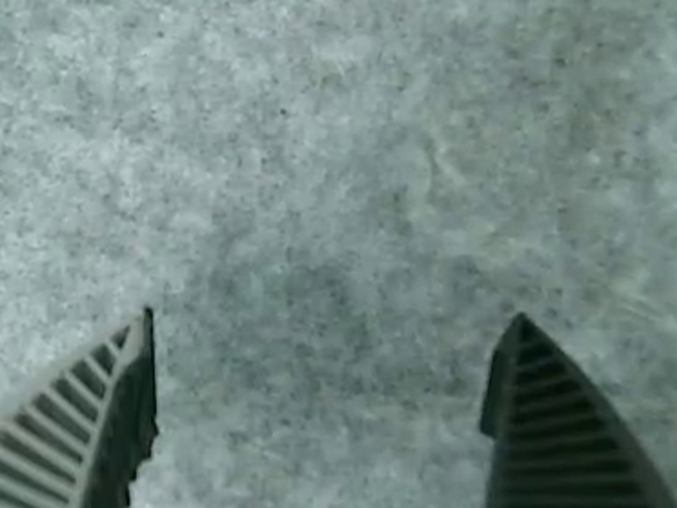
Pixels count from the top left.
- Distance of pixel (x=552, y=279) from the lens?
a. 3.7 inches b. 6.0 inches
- b
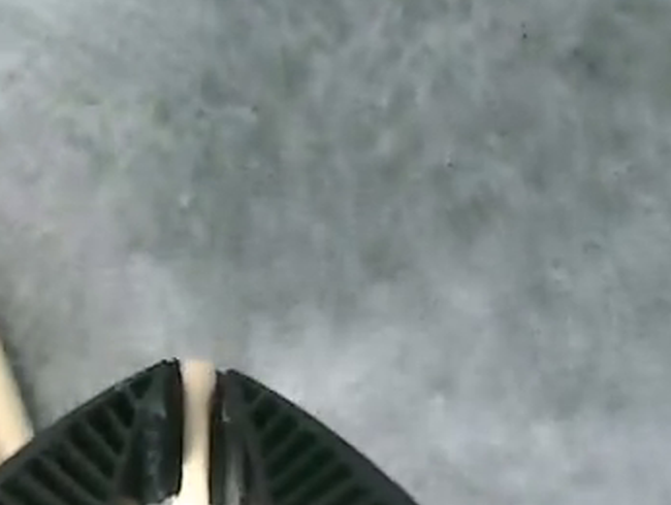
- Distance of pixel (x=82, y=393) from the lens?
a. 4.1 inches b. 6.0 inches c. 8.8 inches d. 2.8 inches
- b
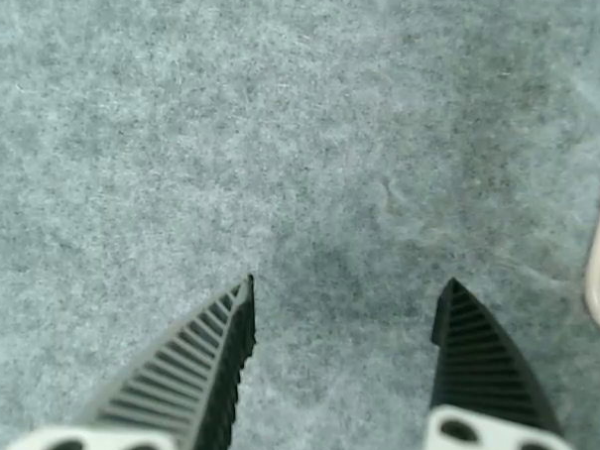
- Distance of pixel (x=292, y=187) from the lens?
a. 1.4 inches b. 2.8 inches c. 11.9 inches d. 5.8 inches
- d
